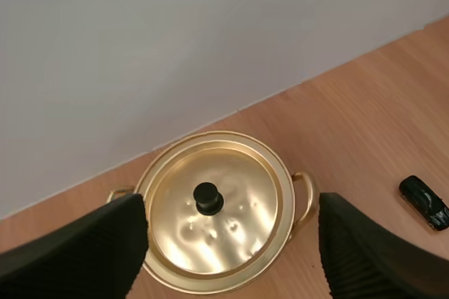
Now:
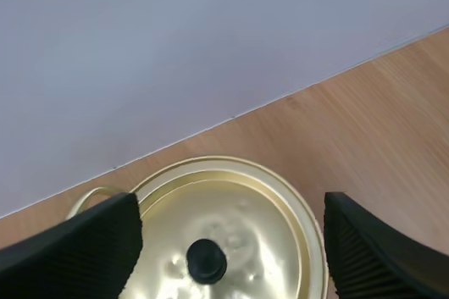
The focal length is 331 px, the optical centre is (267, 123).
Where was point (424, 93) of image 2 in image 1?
[398, 83]
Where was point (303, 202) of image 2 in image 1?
[280, 160]
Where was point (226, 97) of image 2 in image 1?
[230, 92]
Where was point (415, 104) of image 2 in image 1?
[389, 92]
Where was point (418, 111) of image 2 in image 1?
[392, 97]
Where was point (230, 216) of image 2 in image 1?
[227, 171]
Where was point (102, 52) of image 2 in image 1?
[137, 59]
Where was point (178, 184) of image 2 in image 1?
[191, 151]
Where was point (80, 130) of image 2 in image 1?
[123, 117]
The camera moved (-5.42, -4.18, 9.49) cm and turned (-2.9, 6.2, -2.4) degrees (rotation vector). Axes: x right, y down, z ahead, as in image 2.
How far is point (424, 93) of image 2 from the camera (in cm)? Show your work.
In image 1: (398, 83)
Lens distortion: small
Without the rotation = (398, 83) rotated by (2.9, -6.2, 2.4) degrees = (361, 72)
Shift in x = 361 - 424 = -63 px
Pixels from centre = 361 - 267 = 94 px
Depth = (focal length * move right - pixels from centre * move ahead) / shift = (331 * (-5.42) - 94 * 9.49) / (-63) = (-1794.02 - 892.06) / (-63) = -2686.08 / (-63) = 42.6 cm
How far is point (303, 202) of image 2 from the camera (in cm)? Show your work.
In image 1: (280, 160)
Lens distortion: small
Without the rotation = (280, 160) rotated by (2.9, -6.2, 2.4) degrees = (243, 143)
Shift in x = 243 - 303 = -60 px
Pixels from centre = 243 - 267 = -24 px
Depth = (focal length * move right - pixels from centre * move ahead) / shift = (331 * (-5.42) - (-24) * 9.49) / (-60) = (-1794.02 - (-227.76)) / (-60) = -1566.26 / (-60) = 26.1 cm
